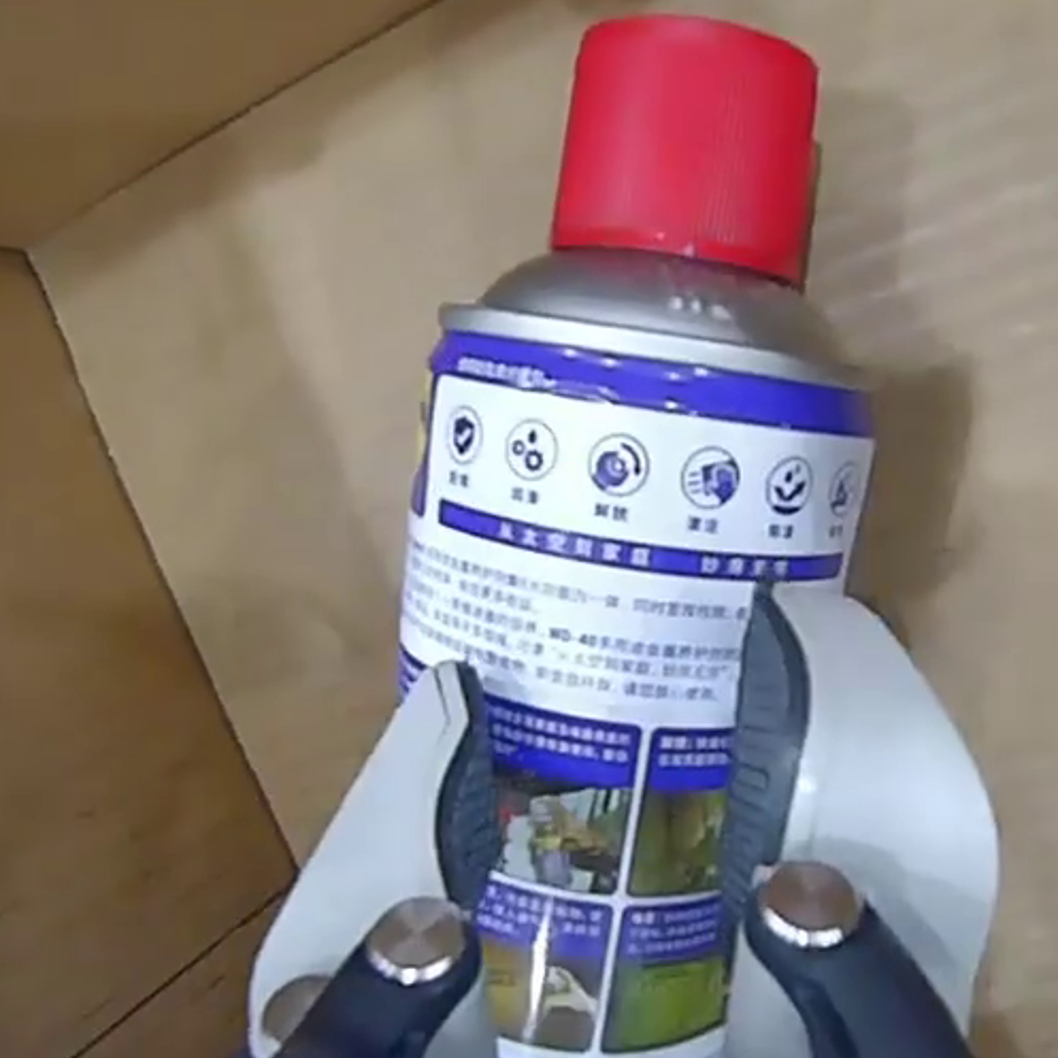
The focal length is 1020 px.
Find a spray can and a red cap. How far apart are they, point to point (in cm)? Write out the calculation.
Spray can: pixel (646, 437), depth ≈ 10.4 cm
Red cap: pixel (692, 116), depth ≈ 11.2 cm
Gap across the image ≈ 3.9 cm
Depth gap = 11.2 - 10.4 = 0.8 cm
Straight-line distance = sqrt(gap across the image^2 + depth gap^2) = sqrt(3.9^2 + 0.8^2) = 4.0 cm
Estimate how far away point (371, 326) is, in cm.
18.6
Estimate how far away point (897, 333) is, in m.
0.163
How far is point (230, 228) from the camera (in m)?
0.187
